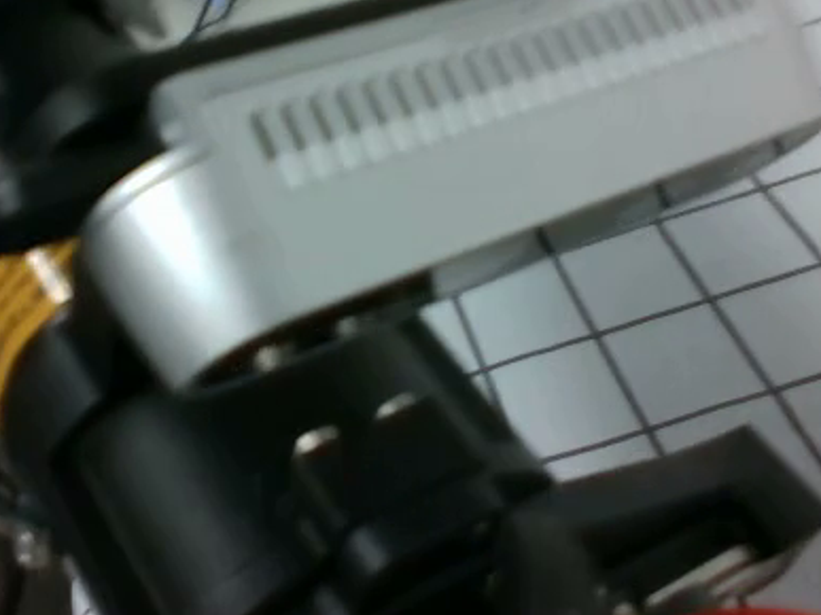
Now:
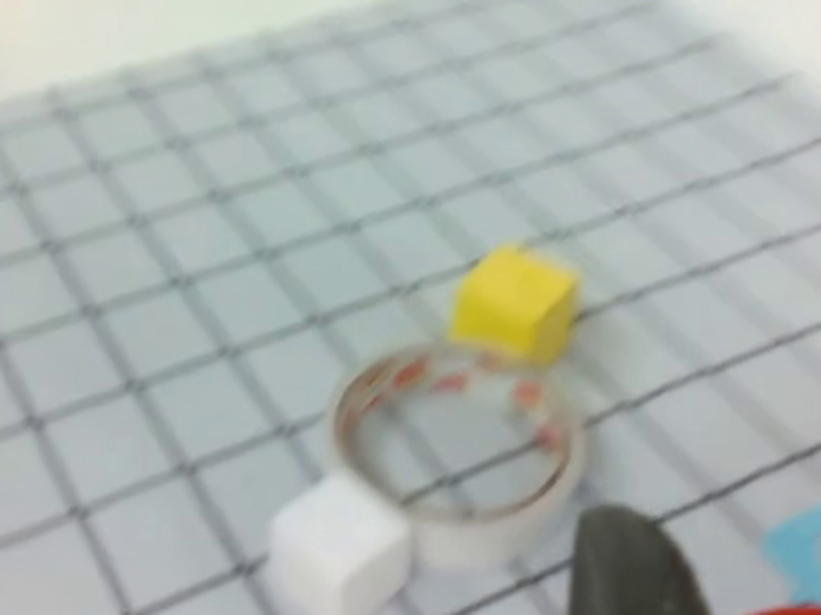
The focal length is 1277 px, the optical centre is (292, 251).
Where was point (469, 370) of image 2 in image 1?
out of view
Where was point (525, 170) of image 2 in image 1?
out of view
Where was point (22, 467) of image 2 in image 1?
[585, 382]
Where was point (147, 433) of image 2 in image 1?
[725, 351]
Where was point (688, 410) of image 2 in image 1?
out of view
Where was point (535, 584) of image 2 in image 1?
out of view
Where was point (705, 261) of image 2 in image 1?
out of view
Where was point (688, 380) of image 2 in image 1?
out of view
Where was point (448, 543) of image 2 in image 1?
out of view
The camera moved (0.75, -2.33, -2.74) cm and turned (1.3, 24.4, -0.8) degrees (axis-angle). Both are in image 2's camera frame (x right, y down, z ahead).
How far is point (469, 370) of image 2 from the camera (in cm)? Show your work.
Match in image 1: out of view, so can't triangulate
Estimated depth ≈ 47.4 cm
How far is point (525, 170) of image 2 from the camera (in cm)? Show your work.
Match in image 1: out of view, so can't triangulate
Estimated depth ≈ 59.3 cm
